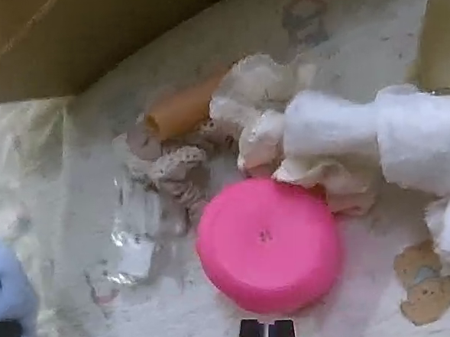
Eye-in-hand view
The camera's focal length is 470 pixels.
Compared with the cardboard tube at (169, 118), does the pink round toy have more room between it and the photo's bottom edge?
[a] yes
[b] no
b
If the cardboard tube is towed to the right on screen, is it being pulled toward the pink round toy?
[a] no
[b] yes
b
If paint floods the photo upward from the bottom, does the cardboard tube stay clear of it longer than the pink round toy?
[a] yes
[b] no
a
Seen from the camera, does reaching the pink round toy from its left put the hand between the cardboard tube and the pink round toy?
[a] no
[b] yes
b
